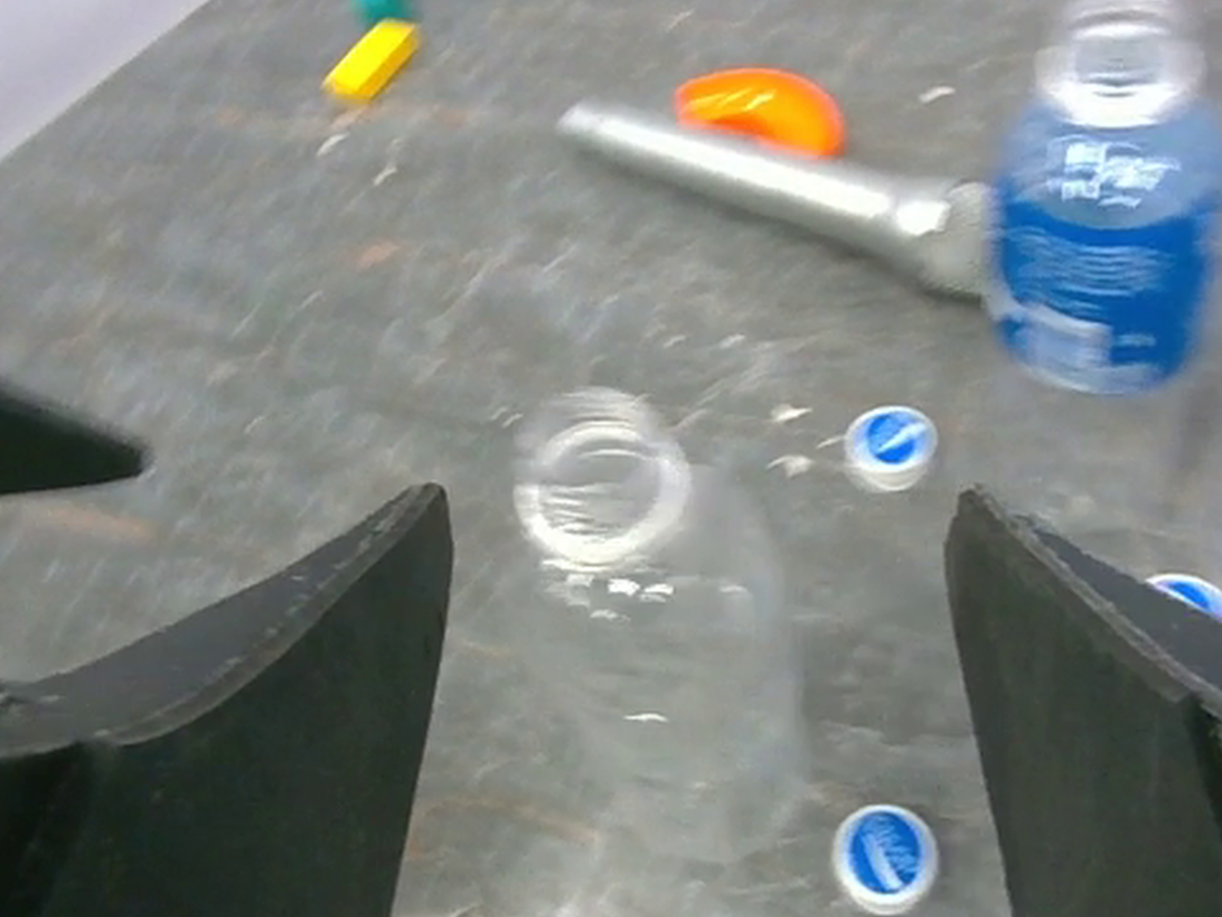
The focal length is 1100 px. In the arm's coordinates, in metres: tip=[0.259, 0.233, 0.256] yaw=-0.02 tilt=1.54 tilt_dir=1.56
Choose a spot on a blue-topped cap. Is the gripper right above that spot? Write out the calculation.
Blue-topped cap: at (885, 854)
Where the gripper would land: (817, 908)
Offset right in the picture ≈ 0.022 m
Offset up in the picture ≈ 0.011 m
Picture right, in the arm's axes = (cos(yaw), sin(yaw)) = (cos(-0.02), sin(-0.02)) = (1.000, -0.020)
Picture up, in the arm's axes = (-sin(yaw), cos(yaw)) = (0.020, 1.000)
Move = offset right × picture right + offset up × picture up = 0.022 × (1.000, -0.020) + 0.011 × (0.020, 1.000) = (0.022, 0.011) m
Goal = tip + move = (0.259, 0.233) + (0.022, 0.011) = (0.281, 0.244) m
Length of the move = √(0.022² + 0.011²) = 0.025 m
Lined up (within 0.02 m)? 0.025 ≥ 0.02, so no
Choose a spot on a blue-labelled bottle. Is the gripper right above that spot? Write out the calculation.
Blue-labelled bottle: at (1116, 181)
Where the gripper would land: (817, 908)
Offset right in the picture ≈ 0.093 m
Offset up in the picture ≈ 0.126 m
Picture right, in the arm's axes = (cos(yaw), sin(yaw)) = (cos(-0.02), sin(-0.02)) = (1.000, -0.020)
Picture up, in the arm's axes = (-sin(yaw), cos(yaw)) = (0.020, 1.000)
Move = offset right × picture right + offset up × picture up = 0.093 × (1.000, -0.020) + 0.126 × (0.020, 1.000) = (0.096, 0.124) m
Goal = tip + move = (0.259, 0.233) + (0.096, 0.124) = (0.355, 0.357) m
Length of the move = √(0.096² + 0.124²) = 0.157 m
Lined up (within 0.02 m)? 0.157 ≥ 0.02, so no
